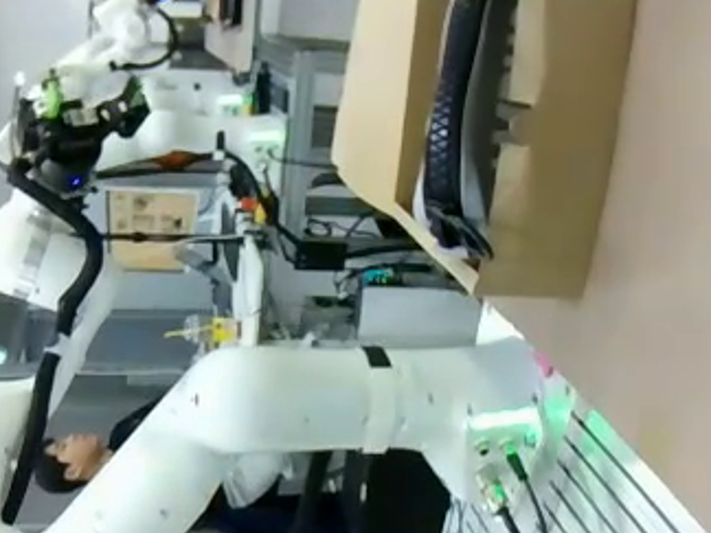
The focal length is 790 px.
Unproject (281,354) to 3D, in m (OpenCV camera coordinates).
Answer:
(-0.074, 0.088, 0.800)

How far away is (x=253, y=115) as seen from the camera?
8.381ft

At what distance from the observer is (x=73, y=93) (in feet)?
3.014

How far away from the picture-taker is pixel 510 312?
672mm

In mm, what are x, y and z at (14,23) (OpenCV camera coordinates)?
(-2381, -1807, 5199)

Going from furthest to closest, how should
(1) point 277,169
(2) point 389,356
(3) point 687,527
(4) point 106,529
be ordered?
(1) point 277,169
(2) point 389,356
(4) point 106,529
(3) point 687,527

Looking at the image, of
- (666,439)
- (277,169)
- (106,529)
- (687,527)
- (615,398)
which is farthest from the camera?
(277,169)

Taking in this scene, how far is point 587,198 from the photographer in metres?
0.529

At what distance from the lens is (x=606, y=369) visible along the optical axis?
0.525m

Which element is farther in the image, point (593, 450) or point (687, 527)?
point (593, 450)

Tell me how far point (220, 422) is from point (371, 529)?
176.9 cm

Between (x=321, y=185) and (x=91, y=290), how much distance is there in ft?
5.308

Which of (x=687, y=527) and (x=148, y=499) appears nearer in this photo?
(x=687, y=527)

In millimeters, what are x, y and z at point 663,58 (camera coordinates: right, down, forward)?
(192, -133, 464)

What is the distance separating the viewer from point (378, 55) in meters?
0.735

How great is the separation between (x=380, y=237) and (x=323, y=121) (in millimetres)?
426

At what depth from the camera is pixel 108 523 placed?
0.754 metres

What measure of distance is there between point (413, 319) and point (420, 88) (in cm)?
205.4

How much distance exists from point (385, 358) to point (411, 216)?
21.1cm

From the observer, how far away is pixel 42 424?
884mm

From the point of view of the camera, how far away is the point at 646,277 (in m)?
0.484

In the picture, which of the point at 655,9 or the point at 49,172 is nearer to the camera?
the point at 655,9

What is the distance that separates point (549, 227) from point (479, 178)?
5.8 cm
